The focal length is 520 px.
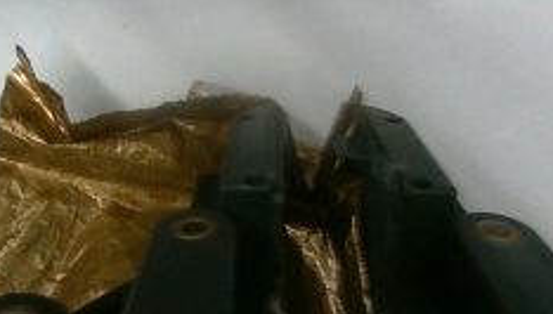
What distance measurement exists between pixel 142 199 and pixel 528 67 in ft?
0.314

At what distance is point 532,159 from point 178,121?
0.081m

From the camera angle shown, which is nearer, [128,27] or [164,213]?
[164,213]

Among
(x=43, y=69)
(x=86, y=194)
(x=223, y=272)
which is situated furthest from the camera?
(x=43, y=69)

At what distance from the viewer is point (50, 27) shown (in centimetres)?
12.0

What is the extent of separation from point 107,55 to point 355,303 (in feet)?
0.264

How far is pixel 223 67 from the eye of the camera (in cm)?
11.9

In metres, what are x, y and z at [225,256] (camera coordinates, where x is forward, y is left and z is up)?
(0.064, 0.006, -0.012)

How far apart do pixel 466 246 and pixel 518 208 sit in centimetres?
5.5

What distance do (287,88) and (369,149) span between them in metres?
0.041

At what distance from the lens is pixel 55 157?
0.269ft

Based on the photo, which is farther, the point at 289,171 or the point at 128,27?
the point at 128,27

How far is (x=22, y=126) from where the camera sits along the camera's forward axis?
0.082 m

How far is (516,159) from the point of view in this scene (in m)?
0.118

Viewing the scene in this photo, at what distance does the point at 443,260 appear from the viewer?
2.92 inches

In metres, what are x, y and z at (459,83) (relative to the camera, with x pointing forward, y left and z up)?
(0.121, -0.043, 0.017)

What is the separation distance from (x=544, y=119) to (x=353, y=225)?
0.067 m

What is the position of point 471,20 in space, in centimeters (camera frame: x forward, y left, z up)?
(12.6, -4.8, 3.4)

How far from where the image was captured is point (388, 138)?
84mm

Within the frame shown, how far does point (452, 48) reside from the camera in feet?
0.405

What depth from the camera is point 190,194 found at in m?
0.084

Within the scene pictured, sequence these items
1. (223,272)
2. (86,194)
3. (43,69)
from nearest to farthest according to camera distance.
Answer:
(223,272)
(86,194)
(43,69)

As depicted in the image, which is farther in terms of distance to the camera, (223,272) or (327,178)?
(327,178)
